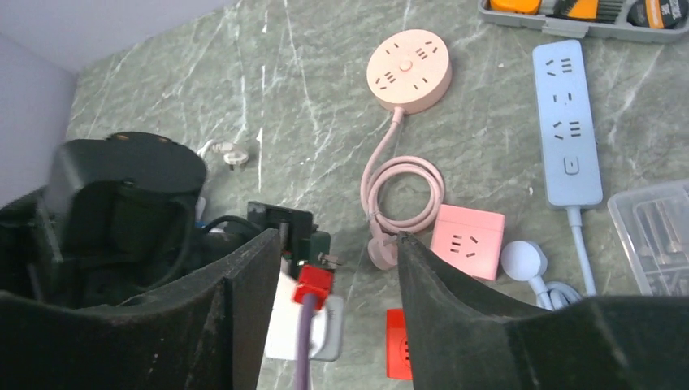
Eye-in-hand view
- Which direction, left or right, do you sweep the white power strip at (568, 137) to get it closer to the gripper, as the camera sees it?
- Left
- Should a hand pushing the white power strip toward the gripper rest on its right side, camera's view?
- Yes
